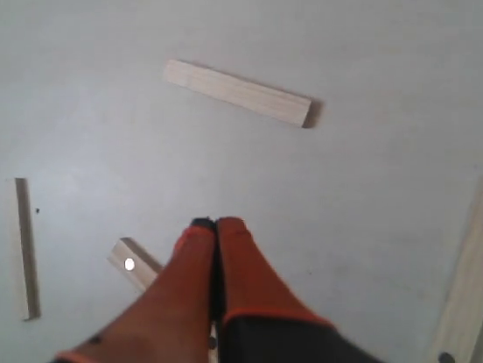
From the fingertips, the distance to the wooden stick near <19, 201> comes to 0.30 m.
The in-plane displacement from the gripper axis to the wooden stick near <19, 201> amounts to 0.16 m left and 0.11 m down.
